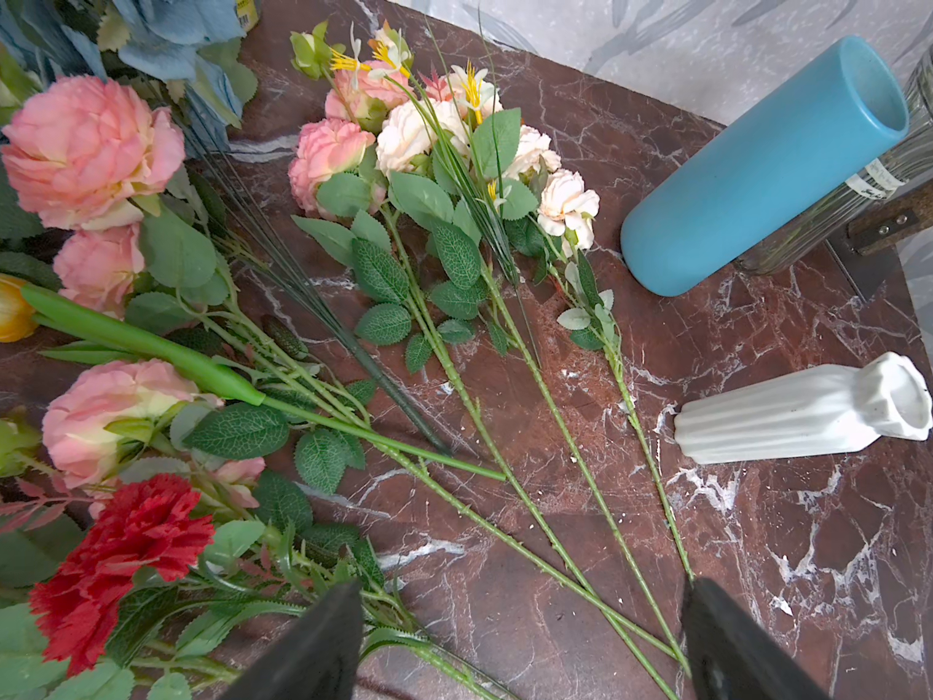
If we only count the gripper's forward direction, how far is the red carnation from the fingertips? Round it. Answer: 0.05 m.
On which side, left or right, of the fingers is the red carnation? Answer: Left.
